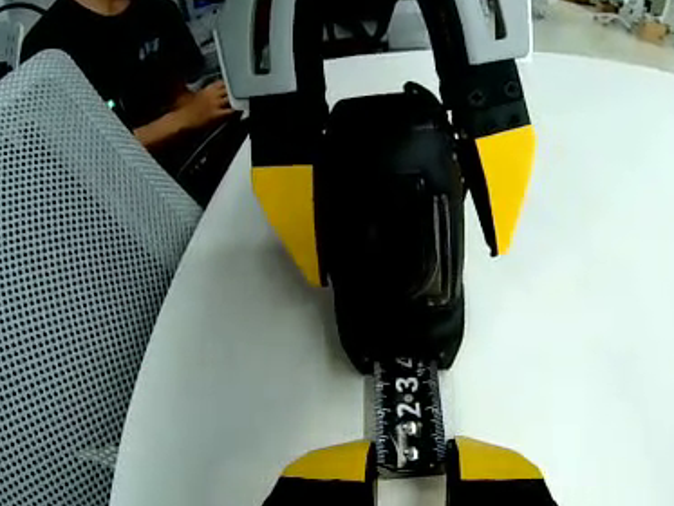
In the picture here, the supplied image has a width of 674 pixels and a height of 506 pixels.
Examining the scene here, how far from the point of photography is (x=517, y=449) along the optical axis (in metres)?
0.116

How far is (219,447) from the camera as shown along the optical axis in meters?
0.140

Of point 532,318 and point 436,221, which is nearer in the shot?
point 436,221

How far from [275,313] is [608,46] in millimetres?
3183

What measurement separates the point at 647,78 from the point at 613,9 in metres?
3.706

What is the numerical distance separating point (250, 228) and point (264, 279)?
43 mm

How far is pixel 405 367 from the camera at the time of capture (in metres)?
0.133

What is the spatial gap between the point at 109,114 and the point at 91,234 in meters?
0.083

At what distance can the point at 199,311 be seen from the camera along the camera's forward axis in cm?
19.0

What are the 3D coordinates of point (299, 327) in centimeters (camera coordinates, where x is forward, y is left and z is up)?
(17.3, 1.8, -3.4)

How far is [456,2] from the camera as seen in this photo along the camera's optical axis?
9.2cm

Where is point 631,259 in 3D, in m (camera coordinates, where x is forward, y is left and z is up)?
(0.157, -0.152, -0.004)

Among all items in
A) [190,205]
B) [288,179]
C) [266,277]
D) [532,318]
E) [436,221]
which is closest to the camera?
[436,221]

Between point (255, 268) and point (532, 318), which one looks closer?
point (532, 318)

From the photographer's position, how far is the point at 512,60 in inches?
3.95

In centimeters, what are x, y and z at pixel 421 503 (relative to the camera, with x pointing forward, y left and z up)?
(11.2, -2.6, -8.9)

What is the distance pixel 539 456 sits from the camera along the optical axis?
0.112 m

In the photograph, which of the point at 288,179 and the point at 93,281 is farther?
the point at 93,281

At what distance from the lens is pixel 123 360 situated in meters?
0.201

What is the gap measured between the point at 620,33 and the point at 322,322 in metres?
3.798

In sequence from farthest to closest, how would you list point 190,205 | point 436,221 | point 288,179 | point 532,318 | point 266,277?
point 190,205, point 266,277, point 532,318, point 288,179, point 436,221

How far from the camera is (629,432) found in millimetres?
105

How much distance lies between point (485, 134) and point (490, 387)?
9.6 cm
